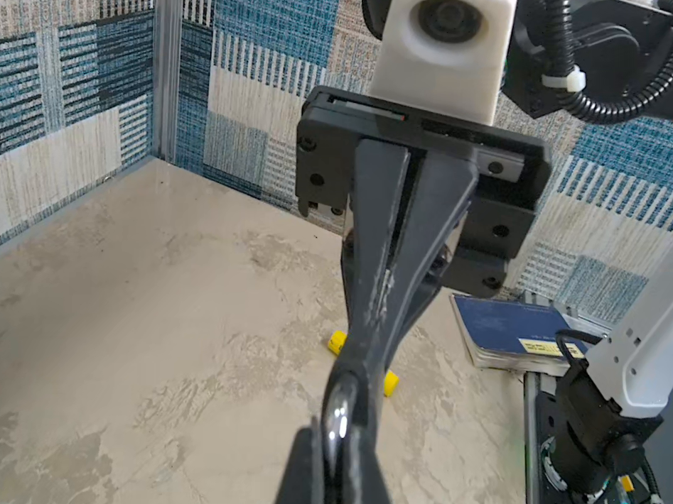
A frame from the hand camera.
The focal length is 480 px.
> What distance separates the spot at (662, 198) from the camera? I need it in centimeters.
approximately 69 centimeters
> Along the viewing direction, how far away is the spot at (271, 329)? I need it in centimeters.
approximately 66 centimeters
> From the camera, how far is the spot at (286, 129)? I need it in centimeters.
approximately 85 centimeters
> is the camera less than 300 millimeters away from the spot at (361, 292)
yes
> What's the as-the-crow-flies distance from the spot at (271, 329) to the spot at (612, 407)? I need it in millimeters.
approximately 395 millimeters
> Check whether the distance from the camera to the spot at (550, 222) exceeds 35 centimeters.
yes
